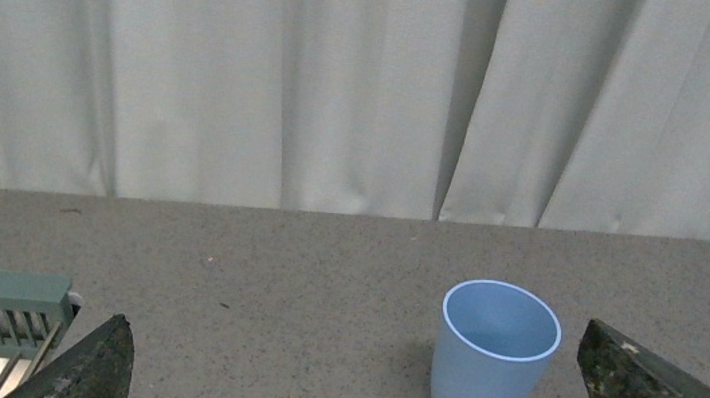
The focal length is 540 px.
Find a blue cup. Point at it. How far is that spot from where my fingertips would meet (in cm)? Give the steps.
Where the fingertips would meet: pixel (349, 350), depth: about 10.2 cm
Blue cup: pixel (498, 339), depth: about 41.5 cm
Forward = object depth - fingertip depth = 41.5 - 10.2 = 31.3 cm
Right of the fingertips: about 14.3 cm
Down from the fingertips: about 5.8 cm
Distance = sqrt(forward^2 + right^2 + down^2) = sqrt(31.3^2 + 14.3^2 + 5.8^2) = 34.9 cm
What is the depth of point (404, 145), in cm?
61.3
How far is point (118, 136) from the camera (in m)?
0.631
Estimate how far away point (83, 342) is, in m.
0.087
